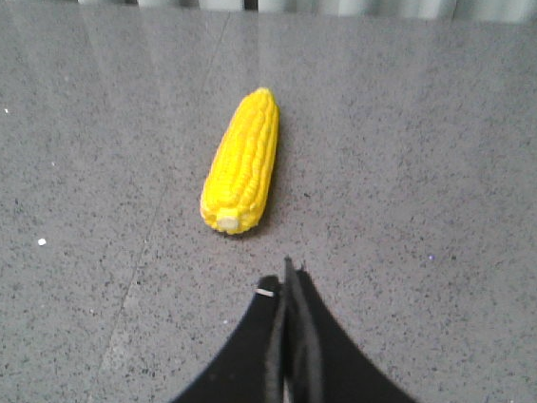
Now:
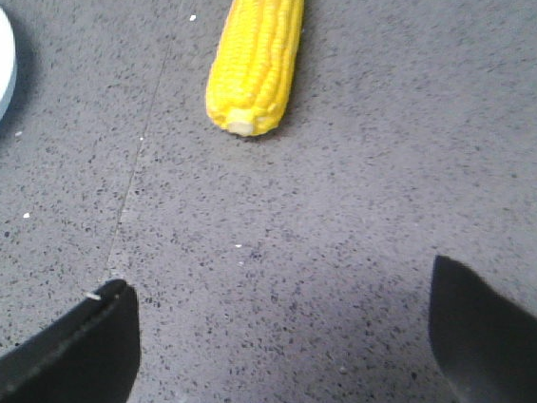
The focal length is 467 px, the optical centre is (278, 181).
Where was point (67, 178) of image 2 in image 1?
[80, 274]
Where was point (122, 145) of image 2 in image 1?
[128, 247]
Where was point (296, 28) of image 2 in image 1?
[271, 152]
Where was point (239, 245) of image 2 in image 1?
[225, 321]
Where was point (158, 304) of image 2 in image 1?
[153, 374]
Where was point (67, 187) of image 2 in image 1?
[80, 281]
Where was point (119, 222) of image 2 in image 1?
[122, 307]
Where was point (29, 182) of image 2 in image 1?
[47, 278]
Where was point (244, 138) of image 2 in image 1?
[231, 236]
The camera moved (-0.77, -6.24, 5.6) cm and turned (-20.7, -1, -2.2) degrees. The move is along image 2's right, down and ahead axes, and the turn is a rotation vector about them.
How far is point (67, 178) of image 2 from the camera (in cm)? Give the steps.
In image 1: (80, 274)
Lens distortion: small
With the camera's turn undone = (80, 274) rotated by (20.7, 1, 2.2) degrees = (90, 96)
Parallax in y = 96 - 178 = -82 px
Pixels from centre = 96 - 181 = -85 px
Depth = (focal length · move down - pixels from centre · move ahead) / parallax = (467 · (-6.24) - (-85) · 5.6) / (-82) = (-2914.08 - (-476)) / (-82) = -2438.08 / (-82) = 29.7 cm
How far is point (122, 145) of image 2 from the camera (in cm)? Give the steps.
In image 1: (128, 247)
Lens distortion: small
With the camera's turn undone = (128, 247) rotated by (20.7, 1, 2.2) degrees = (135, 70)
Parallax in y = 70 - 145 = -75 px
Pixels from centre = 70 - 181 = -111 px
Depth = (focal length · move down - pixels from centre · move ahead) / parallax = (467 · (-6.24) - (-111) · 5.6) / (-75) = (-2914.08 - (-621.6)) / (-75) = -2292.48 / (-75) = 30.6 cm
